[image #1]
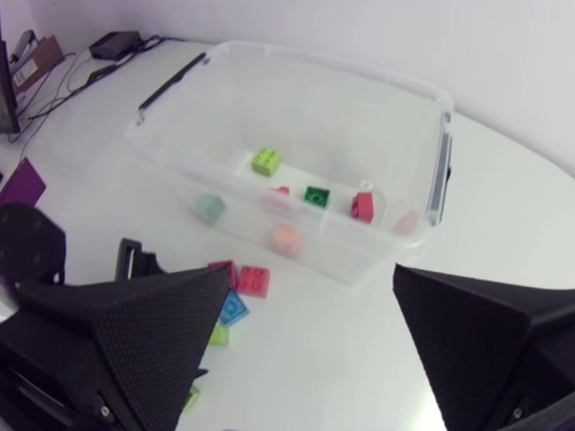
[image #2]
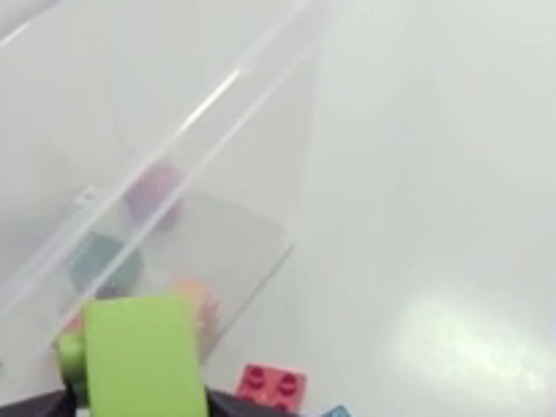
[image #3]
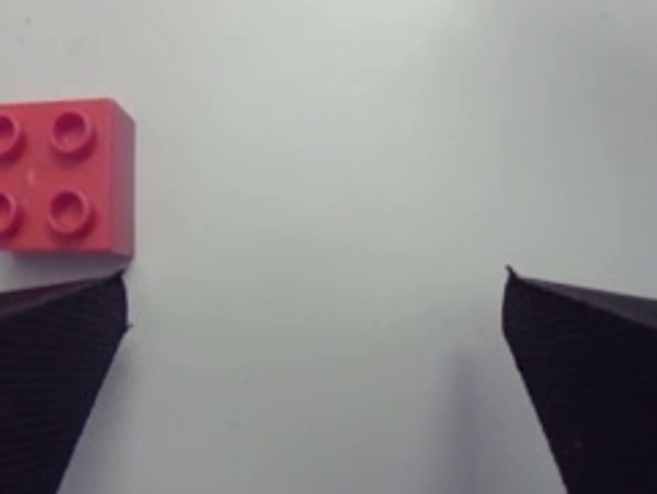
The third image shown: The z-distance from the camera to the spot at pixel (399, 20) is 140 mm.
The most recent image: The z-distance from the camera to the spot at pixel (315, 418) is 135 mm.
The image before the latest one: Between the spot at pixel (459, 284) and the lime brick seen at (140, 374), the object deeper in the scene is the spot at pixel (459, 284).
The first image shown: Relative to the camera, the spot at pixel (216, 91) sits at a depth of 322 mm.
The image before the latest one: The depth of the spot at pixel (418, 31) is 550 mm.
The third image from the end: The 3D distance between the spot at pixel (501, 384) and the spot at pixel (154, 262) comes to 258 mm.
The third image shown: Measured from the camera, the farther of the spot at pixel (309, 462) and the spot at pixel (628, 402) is the spot at pixel (309, 462).
